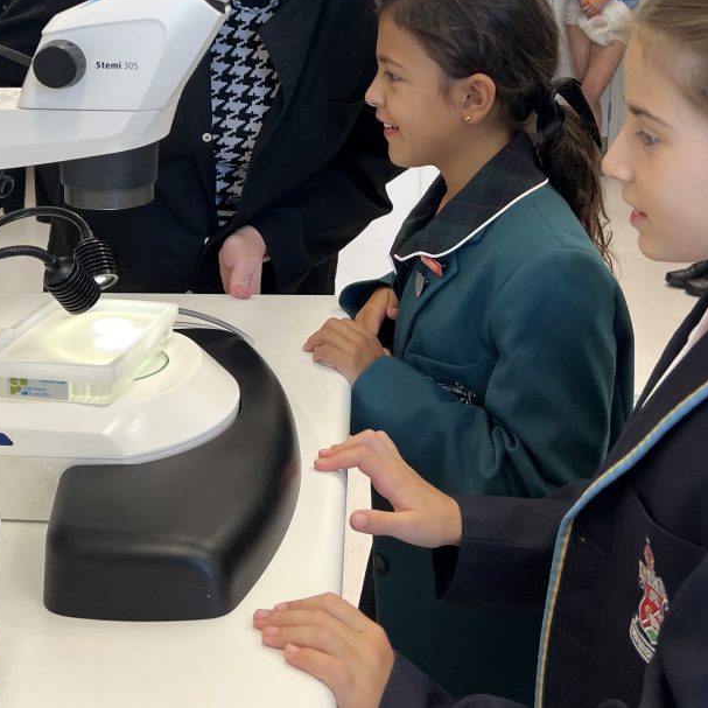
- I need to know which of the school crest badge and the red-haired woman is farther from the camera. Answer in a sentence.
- In this photo, of the school crest badge and the red-haired woman, the more distant one is the red-haired woman.
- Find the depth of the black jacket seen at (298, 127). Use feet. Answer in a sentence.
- From where the picture was taken, the black jacket seen at (298, 127) is about 5.1 ft away.
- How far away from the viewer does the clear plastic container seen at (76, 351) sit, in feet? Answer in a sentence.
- The depth at the clear plastic container seen at (76, 351) is 3.5 ft.
